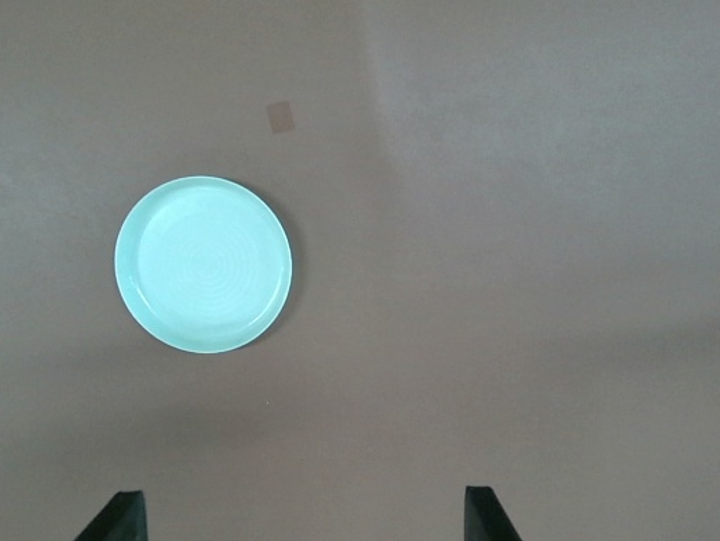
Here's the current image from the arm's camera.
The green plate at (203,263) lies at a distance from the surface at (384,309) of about 19.9 cm.
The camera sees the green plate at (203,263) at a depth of 56.9 cm.
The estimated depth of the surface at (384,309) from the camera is 58.0 cm.
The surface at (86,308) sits 57.0 cm from the camera.
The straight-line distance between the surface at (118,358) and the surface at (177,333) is 7.3 cm.
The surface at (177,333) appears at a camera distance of 57.2 cm.
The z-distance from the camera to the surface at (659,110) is 56.7 cm.
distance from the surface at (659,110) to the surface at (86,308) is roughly 63.6 cm
